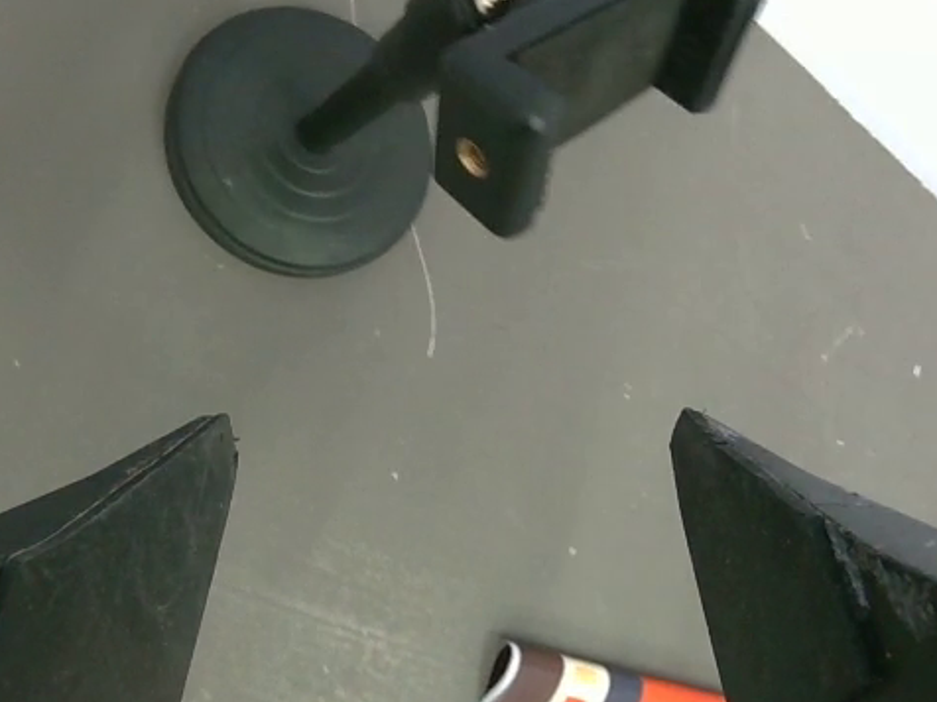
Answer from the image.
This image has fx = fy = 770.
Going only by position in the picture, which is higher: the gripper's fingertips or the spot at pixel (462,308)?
the spot at pixel (462,308)
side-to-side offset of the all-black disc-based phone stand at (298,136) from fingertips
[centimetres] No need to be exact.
6 cm left
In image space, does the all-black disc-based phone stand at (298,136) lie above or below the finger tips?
above
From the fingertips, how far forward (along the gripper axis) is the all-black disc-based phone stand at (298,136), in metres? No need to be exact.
0.18 m
